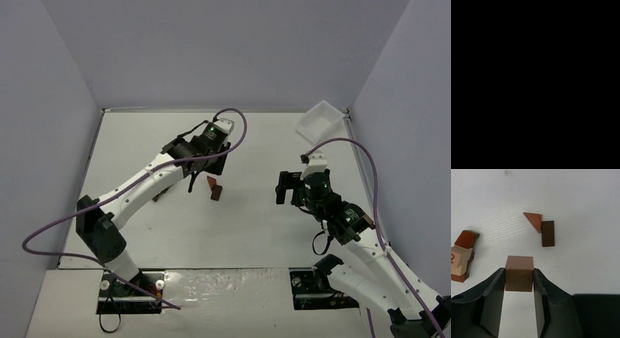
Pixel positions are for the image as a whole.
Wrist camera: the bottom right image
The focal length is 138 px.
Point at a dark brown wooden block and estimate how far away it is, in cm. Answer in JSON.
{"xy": [548, 233], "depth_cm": 31.9}
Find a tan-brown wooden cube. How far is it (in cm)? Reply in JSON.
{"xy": [519, 278], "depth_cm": 14.2}
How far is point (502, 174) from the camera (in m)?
0.309
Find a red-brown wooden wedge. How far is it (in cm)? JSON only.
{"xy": [533, 221], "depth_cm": 30.0}
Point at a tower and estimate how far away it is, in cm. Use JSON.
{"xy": [459, 261], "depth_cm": 25.8}
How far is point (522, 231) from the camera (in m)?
0.333
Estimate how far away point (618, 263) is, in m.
0.346
